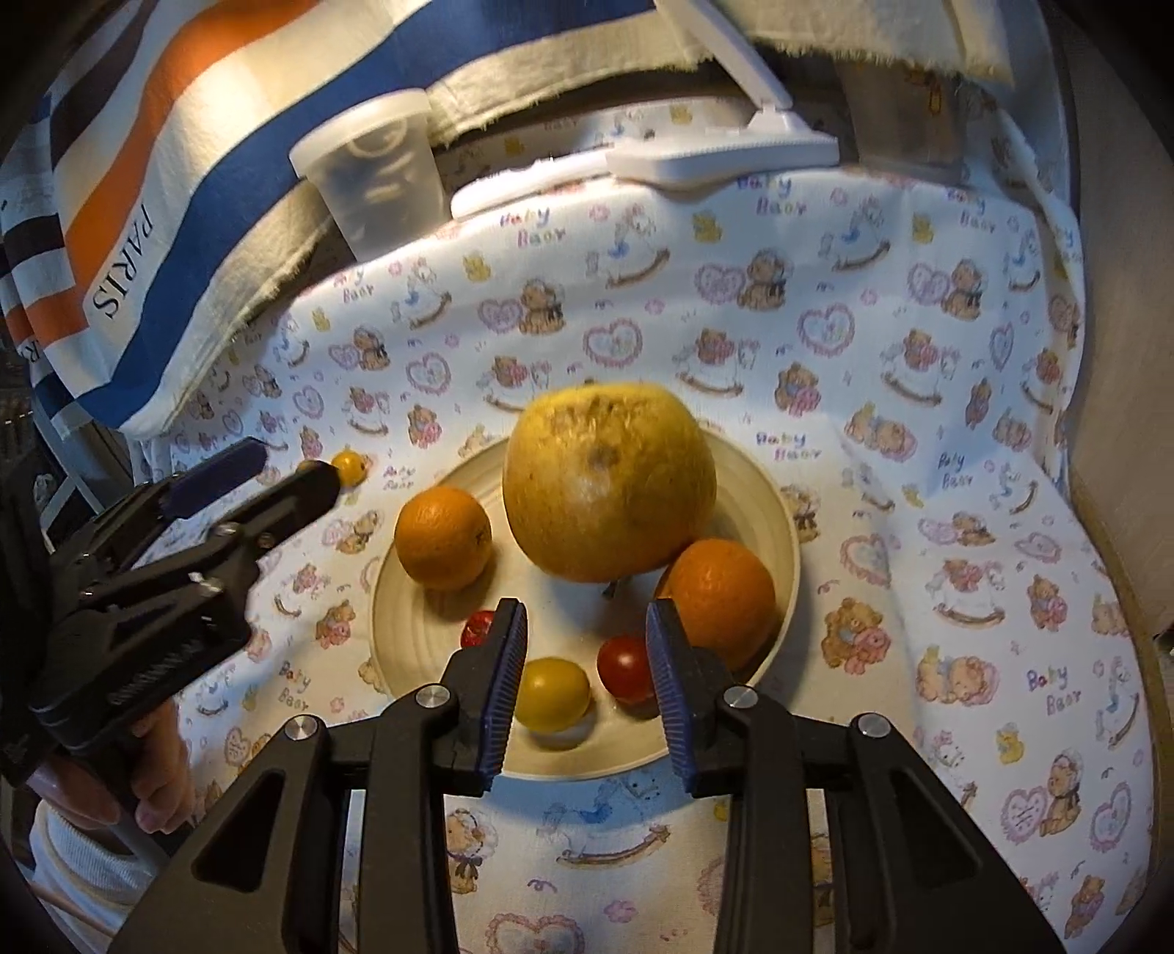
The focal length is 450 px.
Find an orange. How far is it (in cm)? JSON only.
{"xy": [442, 538], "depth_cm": 19.2}
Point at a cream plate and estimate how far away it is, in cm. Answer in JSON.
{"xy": [782, 514], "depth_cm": 17.9}
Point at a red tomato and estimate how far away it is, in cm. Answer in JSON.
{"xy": [624, 668], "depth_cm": 14.8}
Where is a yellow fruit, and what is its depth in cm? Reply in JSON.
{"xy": [552, 694], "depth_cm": 14.5}
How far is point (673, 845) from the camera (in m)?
0.118
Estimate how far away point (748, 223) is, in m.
0.194
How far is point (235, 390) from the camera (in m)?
0.328
